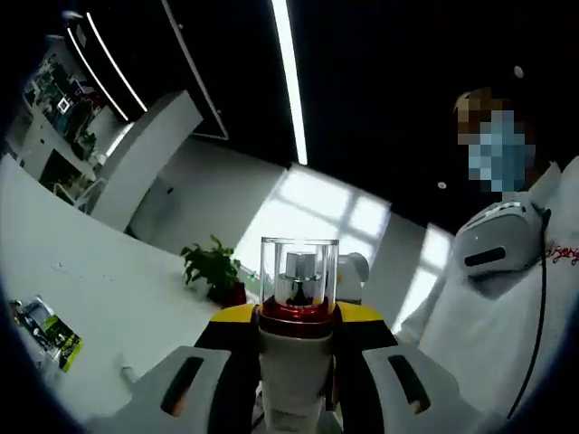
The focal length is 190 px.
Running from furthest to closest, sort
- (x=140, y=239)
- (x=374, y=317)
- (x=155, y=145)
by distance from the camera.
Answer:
(x=140, y=239)
(x=155, y=145)
(x=374, y=317)

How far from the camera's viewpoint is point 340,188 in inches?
113.69

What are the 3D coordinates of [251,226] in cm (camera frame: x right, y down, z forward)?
(-62.2, 14.5, 276.9)

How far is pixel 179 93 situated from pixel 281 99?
5.505ft

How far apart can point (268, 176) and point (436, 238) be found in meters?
2.90

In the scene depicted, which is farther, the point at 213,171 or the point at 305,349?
the point at 213,171

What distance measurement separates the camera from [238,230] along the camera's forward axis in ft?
8.96

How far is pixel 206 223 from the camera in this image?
2791 mm

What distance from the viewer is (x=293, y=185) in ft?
9.79

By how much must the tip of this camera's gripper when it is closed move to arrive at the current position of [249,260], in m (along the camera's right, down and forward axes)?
(-0.617, 0.570, 2.471)

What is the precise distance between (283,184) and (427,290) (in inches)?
108.69

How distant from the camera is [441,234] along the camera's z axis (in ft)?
7.82

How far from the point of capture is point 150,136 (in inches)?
80.56

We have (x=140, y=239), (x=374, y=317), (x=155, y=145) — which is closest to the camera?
(x=374, y=317)

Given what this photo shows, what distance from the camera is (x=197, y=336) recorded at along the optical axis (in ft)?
1.72

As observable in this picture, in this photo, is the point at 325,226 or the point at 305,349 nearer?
the point at 305,349

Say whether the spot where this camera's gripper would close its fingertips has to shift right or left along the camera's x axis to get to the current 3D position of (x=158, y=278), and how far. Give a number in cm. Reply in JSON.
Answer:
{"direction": "left", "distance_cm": 68.1}

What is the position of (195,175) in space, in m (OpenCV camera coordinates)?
(-1.799, -0.753, 3.160)

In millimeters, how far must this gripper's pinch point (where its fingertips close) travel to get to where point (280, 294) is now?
42

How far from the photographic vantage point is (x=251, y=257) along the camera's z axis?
2.61 meters

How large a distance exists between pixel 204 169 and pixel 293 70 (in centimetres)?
252.6

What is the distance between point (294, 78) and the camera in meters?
1.42

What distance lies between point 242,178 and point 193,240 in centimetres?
128.3

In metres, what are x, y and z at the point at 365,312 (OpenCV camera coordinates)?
(0.036, 0.048, 0.083)

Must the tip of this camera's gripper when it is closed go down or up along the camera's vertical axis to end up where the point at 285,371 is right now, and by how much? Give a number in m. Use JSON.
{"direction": "down", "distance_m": 0.035}

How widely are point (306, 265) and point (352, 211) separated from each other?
278.4 cm
